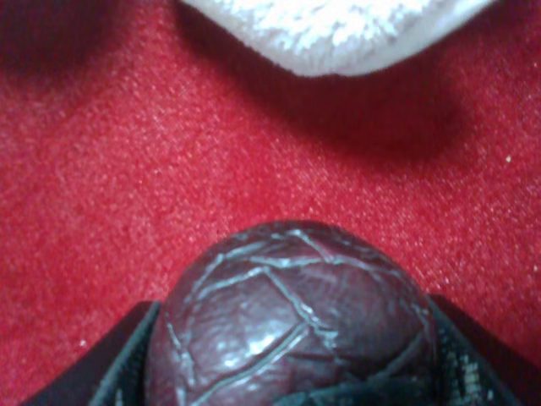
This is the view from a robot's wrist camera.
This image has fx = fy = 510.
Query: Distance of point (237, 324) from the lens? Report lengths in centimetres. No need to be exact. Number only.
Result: 8
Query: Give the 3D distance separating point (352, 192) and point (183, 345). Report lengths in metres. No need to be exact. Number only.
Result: 0.07
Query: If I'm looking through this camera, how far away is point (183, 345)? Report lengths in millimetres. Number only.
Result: 85
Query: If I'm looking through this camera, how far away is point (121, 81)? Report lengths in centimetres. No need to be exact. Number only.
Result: 14
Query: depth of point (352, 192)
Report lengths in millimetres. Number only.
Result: 139
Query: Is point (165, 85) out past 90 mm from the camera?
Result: yes
